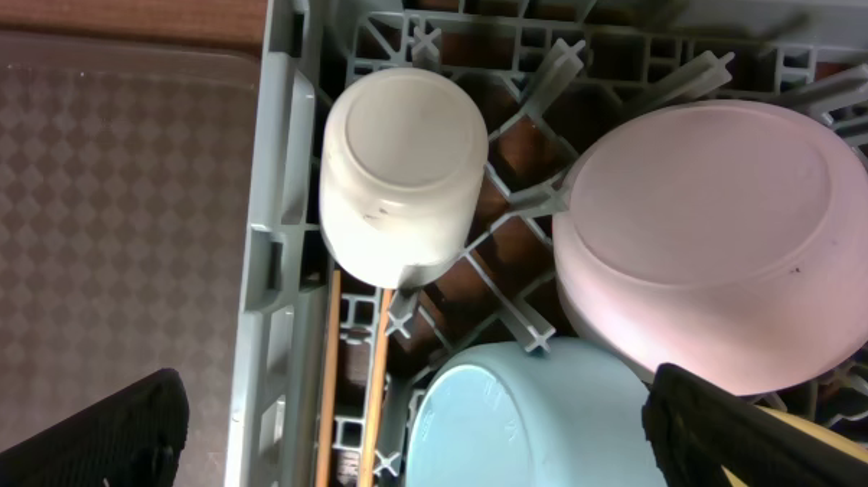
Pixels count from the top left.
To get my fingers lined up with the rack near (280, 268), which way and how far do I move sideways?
2.1 inches left
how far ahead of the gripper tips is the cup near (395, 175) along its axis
3.1 inches
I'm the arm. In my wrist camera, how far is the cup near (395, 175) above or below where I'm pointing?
1.0 inches up
